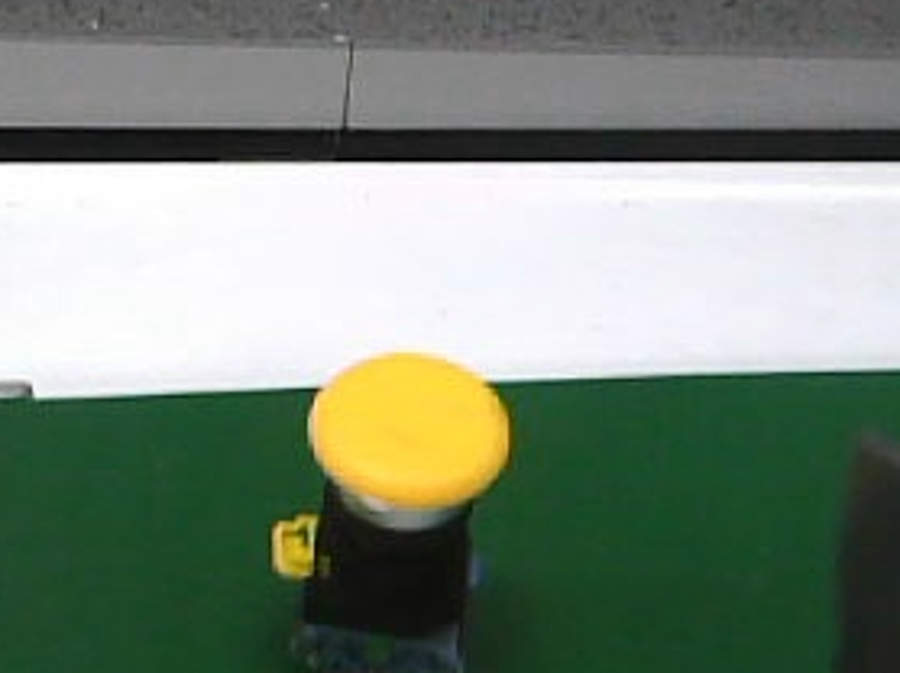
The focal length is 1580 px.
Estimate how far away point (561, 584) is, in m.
0.37
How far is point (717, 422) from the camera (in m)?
0.41
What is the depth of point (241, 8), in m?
0.55
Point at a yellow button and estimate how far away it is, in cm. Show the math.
Location: (412, 431)
Edges: (309, 430), (509, 430)
Size in pixels = 509 - 309 = 200 px
Actual size ≈ 3.9 cm
Depth = focal length × actual size / size in pixels = 1580 × 3.9 / 200 = 30.8 cm
